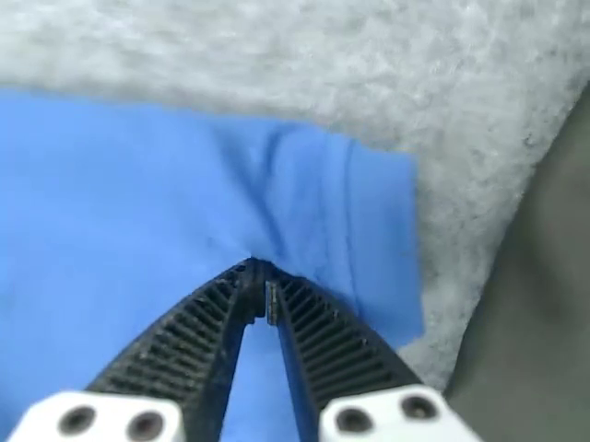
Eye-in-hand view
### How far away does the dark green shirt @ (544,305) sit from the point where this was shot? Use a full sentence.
The depth of the dark green shirt @ (544,305) is 0.125 metres.

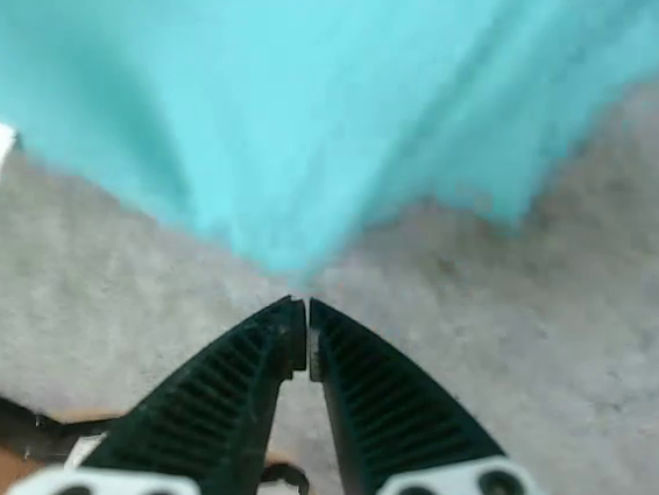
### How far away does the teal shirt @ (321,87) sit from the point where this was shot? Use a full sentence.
The depth of the teal shirt @ (321,87) is 0.108 metres.

